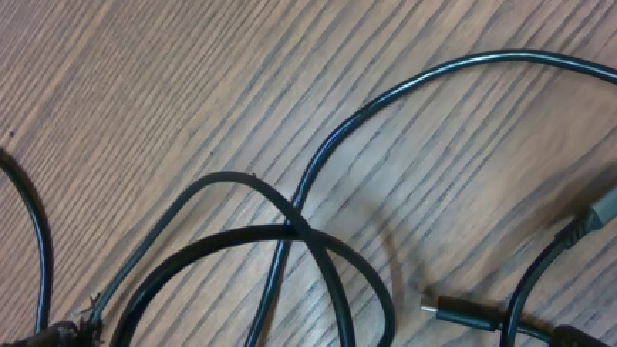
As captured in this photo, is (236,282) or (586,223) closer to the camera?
(586,223)

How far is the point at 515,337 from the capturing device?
17.7 cm

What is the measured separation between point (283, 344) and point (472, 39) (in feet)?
0.506

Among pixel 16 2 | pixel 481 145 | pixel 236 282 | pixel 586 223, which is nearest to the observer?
pixel 586 223

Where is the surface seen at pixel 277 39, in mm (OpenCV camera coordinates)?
(-14, -62, 213)

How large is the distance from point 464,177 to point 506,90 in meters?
0.038

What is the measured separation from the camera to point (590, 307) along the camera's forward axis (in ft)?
0.555

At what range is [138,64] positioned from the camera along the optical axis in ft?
0.773

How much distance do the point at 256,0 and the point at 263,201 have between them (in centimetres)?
9.4

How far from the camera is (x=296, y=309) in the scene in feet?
0.671

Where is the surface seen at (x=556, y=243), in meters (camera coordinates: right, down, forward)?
(0.090, 0.026, 0.164)

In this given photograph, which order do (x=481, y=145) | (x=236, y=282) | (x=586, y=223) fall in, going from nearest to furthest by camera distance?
(x=586, y=223) < (x=481, y=145) < (x=236, y=282)

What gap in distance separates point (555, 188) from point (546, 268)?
3.1cm

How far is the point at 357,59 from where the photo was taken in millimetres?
201

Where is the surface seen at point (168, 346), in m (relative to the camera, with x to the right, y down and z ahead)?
(-0.067, 0.083, 0.223)

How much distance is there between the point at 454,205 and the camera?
18.6 centimetres

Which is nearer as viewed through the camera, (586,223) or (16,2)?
(586,223)

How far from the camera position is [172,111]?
0.228 meters

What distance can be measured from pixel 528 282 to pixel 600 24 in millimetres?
102

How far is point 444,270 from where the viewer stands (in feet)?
0.611

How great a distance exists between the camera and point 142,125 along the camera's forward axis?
23.3 centimetres

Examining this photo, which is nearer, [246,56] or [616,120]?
[616,120]

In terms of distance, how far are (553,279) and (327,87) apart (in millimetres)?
121
